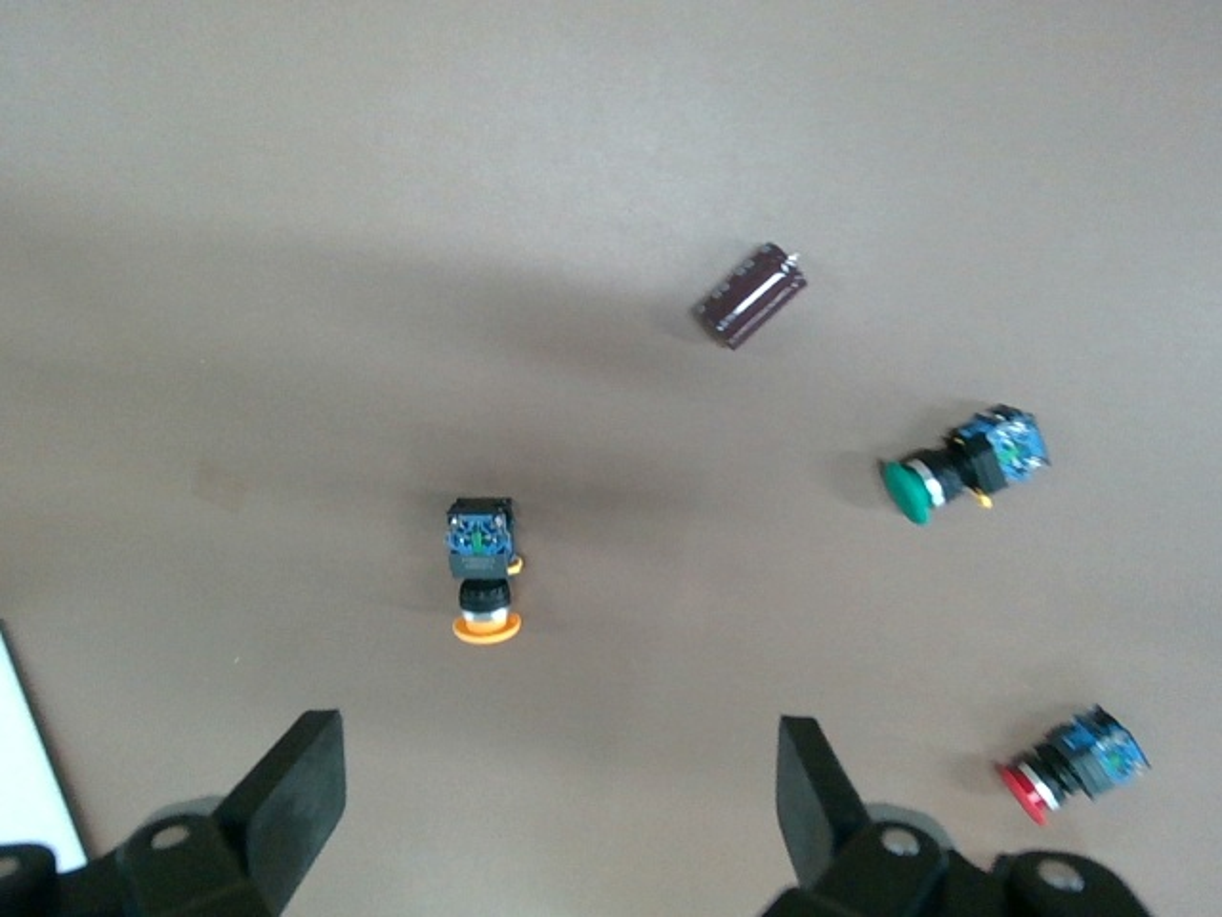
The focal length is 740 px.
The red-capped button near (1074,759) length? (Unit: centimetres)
close to 7.7cm
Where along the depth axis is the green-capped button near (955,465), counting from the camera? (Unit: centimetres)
I'd estimate 40.1cm.
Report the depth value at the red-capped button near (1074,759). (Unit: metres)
Depth: 0.452m.
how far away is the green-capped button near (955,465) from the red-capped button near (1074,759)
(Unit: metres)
~0.213m
